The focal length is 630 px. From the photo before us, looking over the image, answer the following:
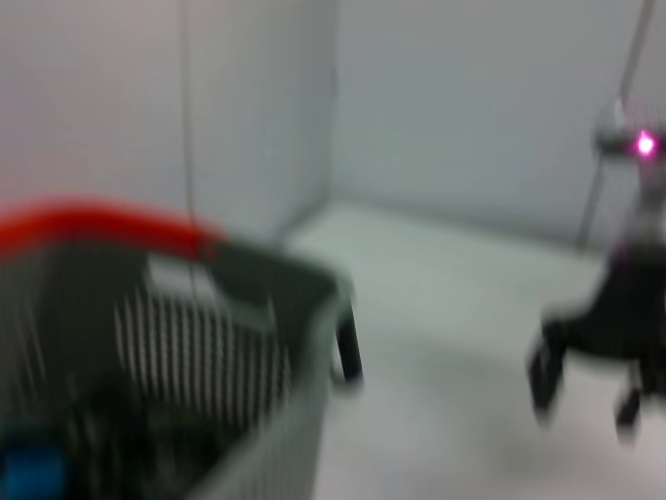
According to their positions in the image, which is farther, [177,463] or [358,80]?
[358,80]

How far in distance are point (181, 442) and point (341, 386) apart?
152 mm

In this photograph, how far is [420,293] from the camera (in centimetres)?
77.4

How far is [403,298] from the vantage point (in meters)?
0.761

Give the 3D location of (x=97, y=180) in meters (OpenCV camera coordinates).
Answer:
(-0.185, -0.059, 0.515)

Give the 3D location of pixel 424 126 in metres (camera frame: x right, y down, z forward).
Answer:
(0.143, -0.188, 0.933)

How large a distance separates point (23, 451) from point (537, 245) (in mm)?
717

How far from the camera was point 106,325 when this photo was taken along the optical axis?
49.8cm

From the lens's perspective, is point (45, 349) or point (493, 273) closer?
point (45, 349)

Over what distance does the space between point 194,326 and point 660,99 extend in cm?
66.0

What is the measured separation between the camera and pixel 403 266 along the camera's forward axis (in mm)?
842

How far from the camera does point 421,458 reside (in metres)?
0.517

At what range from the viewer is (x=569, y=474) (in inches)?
20.12

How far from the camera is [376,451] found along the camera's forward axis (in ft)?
1.714

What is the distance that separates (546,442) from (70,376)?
15.59 inches

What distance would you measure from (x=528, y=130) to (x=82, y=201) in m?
0.615

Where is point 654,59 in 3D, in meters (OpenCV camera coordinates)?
(0.403, -0.240, 0.787)

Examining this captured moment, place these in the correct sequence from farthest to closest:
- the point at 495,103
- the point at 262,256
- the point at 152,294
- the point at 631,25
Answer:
the point at 495,103, the point at 631,25, the point at 152,294, the point at 262,256

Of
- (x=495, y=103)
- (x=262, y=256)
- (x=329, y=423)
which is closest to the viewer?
(x=262, y=256)

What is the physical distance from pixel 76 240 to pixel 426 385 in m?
0.339

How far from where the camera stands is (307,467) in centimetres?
37.7

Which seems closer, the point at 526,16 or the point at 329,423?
the point at 329,423

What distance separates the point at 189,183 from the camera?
2.076 feet
